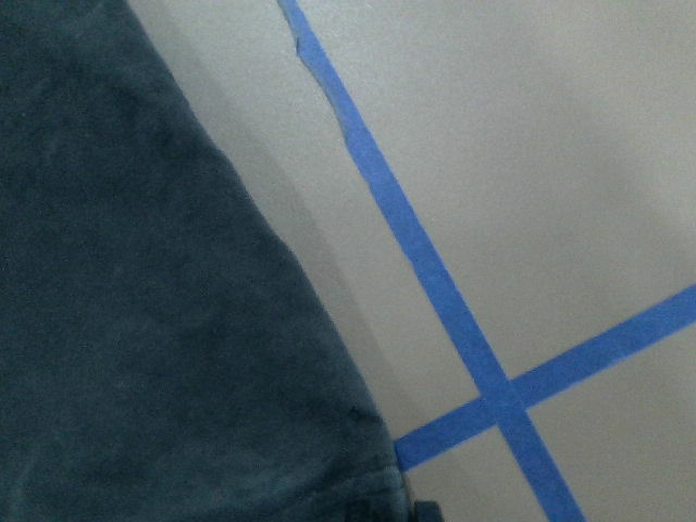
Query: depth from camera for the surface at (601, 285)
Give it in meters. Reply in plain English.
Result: Close to 0.159 m.
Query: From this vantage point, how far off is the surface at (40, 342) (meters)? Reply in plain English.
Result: 0.177 m.
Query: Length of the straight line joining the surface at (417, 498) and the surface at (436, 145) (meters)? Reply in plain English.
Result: The distance is about 0.115 m.
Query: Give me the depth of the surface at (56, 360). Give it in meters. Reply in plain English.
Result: About 0.175 m.
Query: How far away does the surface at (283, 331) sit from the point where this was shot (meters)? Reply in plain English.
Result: About 0.162 m from the camera.
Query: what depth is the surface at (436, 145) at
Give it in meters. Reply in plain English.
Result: Somewhere near 0.173 m.
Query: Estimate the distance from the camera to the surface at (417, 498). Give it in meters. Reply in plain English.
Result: 0.155 m or so.
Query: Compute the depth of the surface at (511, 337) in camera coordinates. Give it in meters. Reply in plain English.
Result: The camera is 0.160 m from the surface at (511, 337).
